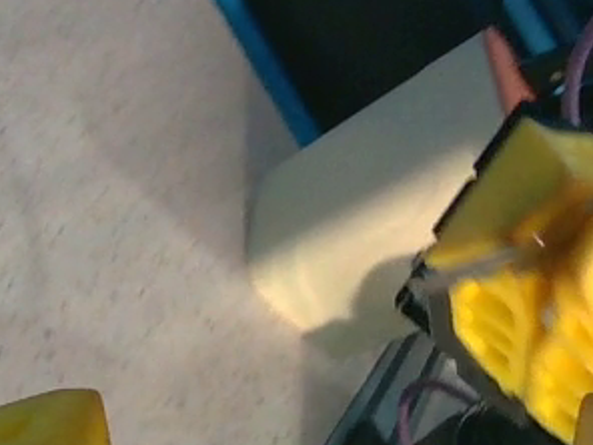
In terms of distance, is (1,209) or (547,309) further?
(1,209)

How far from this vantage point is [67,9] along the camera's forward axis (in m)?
0.487

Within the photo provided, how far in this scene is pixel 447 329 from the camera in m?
0.160

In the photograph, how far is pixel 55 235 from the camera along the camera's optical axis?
1.309ft

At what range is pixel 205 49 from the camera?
0.608m

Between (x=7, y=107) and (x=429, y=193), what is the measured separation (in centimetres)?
23.7

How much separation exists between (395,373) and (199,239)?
21.2 centimetres

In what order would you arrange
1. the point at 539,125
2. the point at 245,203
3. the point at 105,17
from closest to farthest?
1. the point at 539,125
2. the point at 105,17
3. the point at 245,203

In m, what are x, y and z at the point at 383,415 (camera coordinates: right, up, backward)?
(0.063, -0.137, -0.571)

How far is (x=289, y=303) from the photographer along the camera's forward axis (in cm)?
52.1

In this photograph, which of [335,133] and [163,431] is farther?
[335,133]

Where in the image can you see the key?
(483, 265)

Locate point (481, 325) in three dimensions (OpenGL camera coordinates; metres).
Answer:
(0.035, -0.019, -0.148)

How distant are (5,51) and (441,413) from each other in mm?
442

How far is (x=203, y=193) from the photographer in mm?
520

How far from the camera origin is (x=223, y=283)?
19.49 inches

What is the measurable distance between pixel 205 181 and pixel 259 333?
108mm

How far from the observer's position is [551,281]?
0.117 metres
